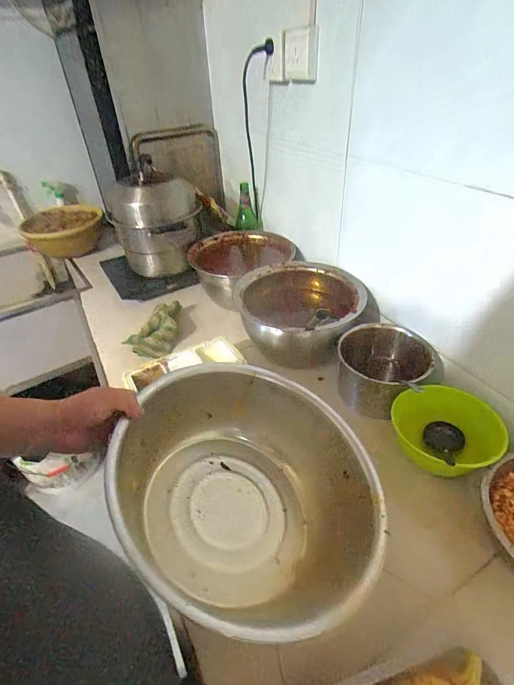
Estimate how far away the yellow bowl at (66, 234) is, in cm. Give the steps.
Opposite edges: (19, 228), (103, 219)
True size ≈ 32.8 cm
Size in the image = √((103 − 19)² + (228 − 219)²) = 84 px
Focal length ≈ 360 px
Depth = focal length × true size / size in the image = 360 × 32.8 / 84 = 140.6 cm
